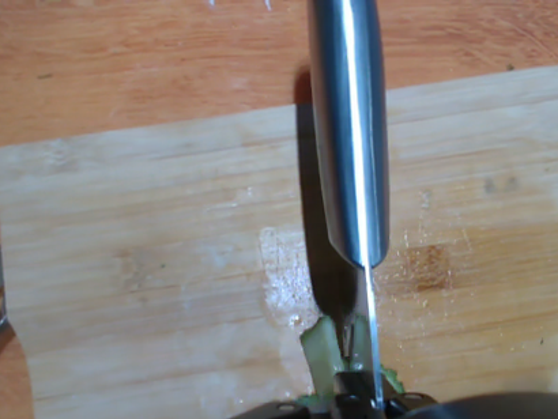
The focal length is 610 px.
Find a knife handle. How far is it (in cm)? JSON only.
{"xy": [347, 76], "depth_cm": 18.3}
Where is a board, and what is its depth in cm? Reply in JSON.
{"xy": [174, 272], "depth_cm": 26.2}
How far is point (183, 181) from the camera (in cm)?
26.8
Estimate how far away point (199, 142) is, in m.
0.271
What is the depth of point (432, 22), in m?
0.297
